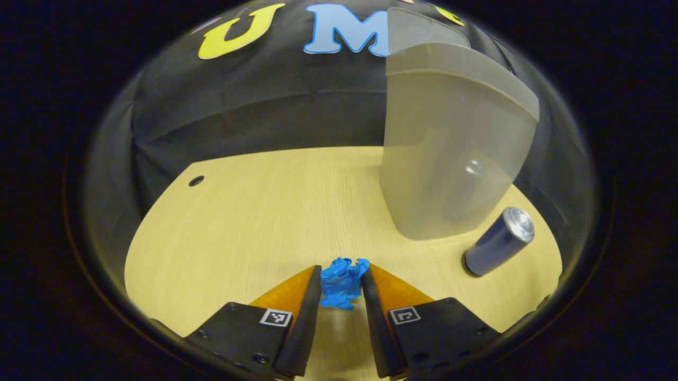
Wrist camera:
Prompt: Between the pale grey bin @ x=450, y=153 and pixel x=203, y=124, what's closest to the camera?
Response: The pale grey bin @ x=450, y=153 is closer to the camera.

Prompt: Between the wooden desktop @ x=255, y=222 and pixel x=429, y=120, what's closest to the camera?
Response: Pixel x=429, y=120 is closer to the camera.

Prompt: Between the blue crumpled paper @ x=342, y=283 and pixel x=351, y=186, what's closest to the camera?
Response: The blue crumpled paper @ x=342, y=283 is closer to the camera.

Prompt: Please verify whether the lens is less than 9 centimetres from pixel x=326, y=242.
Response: No.

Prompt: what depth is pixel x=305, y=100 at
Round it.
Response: It's about 46 centimetres away.

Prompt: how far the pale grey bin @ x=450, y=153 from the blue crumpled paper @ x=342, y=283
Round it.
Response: The distance is about 16 centimetres.

